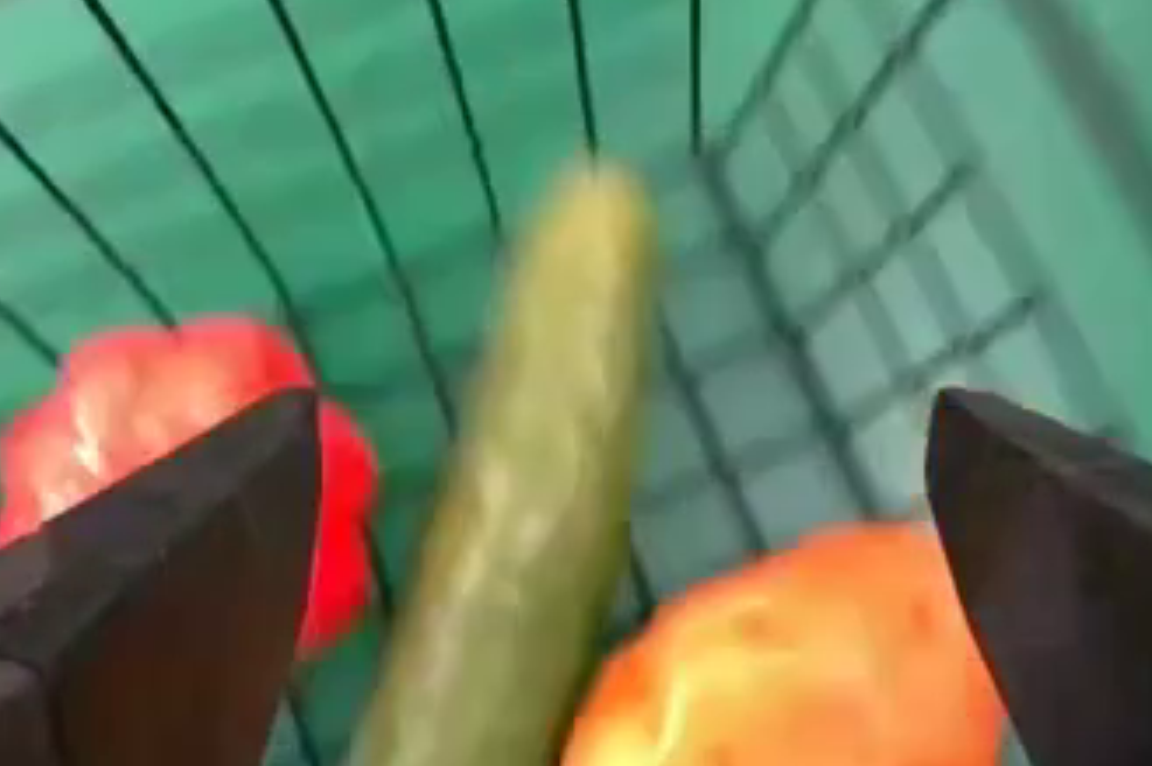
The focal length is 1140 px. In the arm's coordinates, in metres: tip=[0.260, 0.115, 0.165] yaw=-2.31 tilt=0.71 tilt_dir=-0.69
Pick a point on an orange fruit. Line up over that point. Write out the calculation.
Orange fruit: pixel (779, 701)
Going straight down, the gripper lands at: (614, 558)
Gap right in the picture: about 0.028 m
Gap up in the picture: about -0.027 m
Picture right, in the arm's axes = (cos(yaw), sin(yaw)) = (cos(-2.31), sin(-2.31)) = (-0.674, -0.739)
Picture up, in the arm's axes = (-sin(yaw), cos(yaw)) = (0.739, -0.674)
Move = gap right * picture right + gap up * picture up = 0.028 * (-0.674, -0.739) + (-0.027) * (0.739, -0.674) = (-0.039, -0.002) m
New position = tip + move = (0.260, 0.115) + (-0.039, -0.002) = (0.221, 0.113) m
Length of the move = sqrt((-0.039)^2 + (-0.002)^2) = 0.039 m
Lined up before the move (within 0.02 m)? 0.039 >= 0.02, so no
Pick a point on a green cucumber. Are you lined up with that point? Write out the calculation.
Green cucumber: pixel (526, 470)
Going straight down, the gripper lands at: (614, 558)
Gap right in the picture: about -0.017 m
Gap up in the picture: about 0.017 m
Picture right, in the arm's axes = (cos(yaw), sin(yaw)) = (cos(-2.31), sin(-2.31)) = (-0.674, -0.739)
Picture up, in the arm's axes = (-sin(yaw), cos(yaw)) = (0.739, -0.674)
Move = gap right * picture right + gap up * picture up = -0.017 * (-0.674, -0.739) + 0.017 * (0.739, -0.674) = (0.024, 0.001) m
New position = tip + move = (0.260, 0.115) + (0.024, 0.001) = (0.284, 0.116) m
Length of the move = sqrt(0.024^2 + 0.001^2) = 0.024 m
Lined up (within 0.02 m)? 0.024 >= 0.02, so no
